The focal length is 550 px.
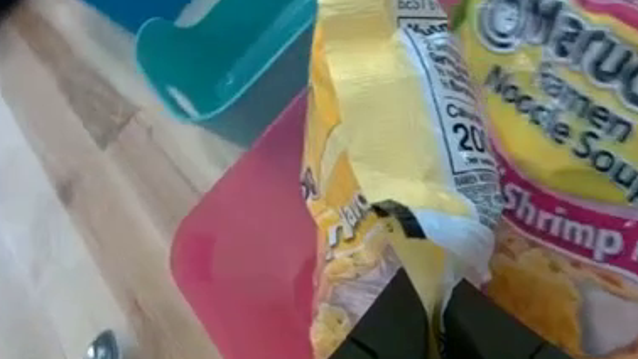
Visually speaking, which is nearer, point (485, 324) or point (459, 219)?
point (485, 324)

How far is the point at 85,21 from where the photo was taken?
48.5cm

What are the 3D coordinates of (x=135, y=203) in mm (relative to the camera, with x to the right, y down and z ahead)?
(-112, 15, 354)

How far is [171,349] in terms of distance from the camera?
0.948ft

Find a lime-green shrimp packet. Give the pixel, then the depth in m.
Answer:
[633,166], 0.142 m

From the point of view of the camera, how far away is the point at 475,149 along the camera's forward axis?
112 millimetres

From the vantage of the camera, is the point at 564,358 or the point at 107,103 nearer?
the point at 564,358

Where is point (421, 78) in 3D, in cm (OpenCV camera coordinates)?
(2.2, -2.2, 11.6)

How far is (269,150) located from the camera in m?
0.23

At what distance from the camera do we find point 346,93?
0.12 meters

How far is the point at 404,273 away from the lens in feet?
0.33

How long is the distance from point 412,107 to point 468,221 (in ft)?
0.09

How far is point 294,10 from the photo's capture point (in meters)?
0.34

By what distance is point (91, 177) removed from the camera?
0.39 metres

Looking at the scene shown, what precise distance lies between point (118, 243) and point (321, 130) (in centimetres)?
25.5

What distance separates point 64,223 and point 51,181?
0.147ft

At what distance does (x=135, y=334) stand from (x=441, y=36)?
25.2 cm

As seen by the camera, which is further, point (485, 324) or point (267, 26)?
point (267, 26)
